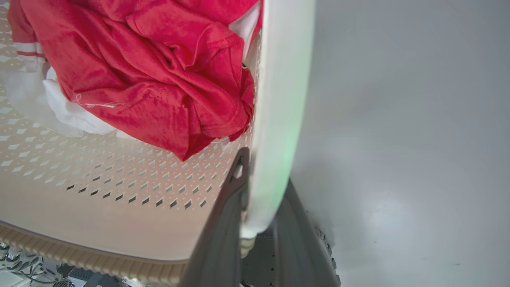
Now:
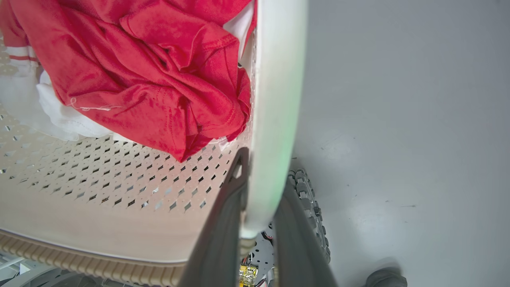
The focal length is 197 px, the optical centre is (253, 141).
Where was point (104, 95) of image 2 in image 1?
moved
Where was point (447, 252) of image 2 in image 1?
out of view
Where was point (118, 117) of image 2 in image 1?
moved
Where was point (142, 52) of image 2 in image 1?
moved
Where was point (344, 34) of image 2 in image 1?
[387, 62]
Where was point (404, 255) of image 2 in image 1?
out of view
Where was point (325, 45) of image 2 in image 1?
[358, 78]
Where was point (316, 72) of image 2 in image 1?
[342, 114]
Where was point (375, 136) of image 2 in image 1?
[416, 193]
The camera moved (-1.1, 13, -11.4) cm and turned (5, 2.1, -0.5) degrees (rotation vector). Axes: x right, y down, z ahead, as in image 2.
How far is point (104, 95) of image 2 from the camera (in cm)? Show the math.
Match in image 1: it moved, so can't triangulate
Depth ≈ 17.2 cm
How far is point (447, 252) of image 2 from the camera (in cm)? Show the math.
Match in image 1: out of view, so can't triangulate
Depth ≈ 53.7 cm
